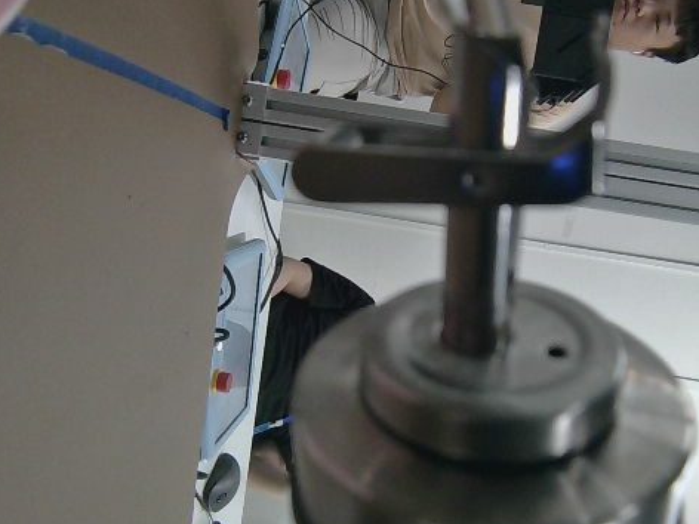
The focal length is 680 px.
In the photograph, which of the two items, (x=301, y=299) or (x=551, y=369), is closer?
(x=551, y=369)

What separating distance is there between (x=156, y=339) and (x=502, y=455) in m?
0.43

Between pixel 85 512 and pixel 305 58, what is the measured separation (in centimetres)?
94.7

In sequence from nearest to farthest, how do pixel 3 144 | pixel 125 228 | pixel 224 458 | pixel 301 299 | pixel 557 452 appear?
pixel 557 452, pixel 3 144, pixel 125 228, pixel 224 458, pixel 301 299

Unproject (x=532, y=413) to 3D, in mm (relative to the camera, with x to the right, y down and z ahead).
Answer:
(34, 29, 126)

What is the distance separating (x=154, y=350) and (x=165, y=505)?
0.538 ft

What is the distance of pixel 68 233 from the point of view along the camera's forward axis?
1.232 ft

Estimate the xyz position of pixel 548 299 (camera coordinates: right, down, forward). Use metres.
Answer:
(0.048, 0.009, 0.163)

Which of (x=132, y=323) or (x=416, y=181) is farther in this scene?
(x=132, y=323)

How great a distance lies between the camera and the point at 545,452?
0.13m

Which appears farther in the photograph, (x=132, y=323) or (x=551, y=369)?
(x=132, y=323)

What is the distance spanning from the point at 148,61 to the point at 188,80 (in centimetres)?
6.8

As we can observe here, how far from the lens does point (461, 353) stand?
14.5cm

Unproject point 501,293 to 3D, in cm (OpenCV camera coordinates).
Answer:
(3.3, 0.7, 14.5)

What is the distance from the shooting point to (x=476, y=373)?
5.42 inches

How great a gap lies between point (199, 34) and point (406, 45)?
1.21 metres

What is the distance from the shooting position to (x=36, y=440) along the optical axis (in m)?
0.37

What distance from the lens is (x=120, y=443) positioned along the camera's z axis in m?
0.48

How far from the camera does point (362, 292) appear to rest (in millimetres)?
1876

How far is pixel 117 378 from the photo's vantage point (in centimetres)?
46.3

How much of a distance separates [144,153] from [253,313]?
68.3 cm

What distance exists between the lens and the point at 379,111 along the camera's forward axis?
0.60 m

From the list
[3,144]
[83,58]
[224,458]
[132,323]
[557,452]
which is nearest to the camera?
[557,452]
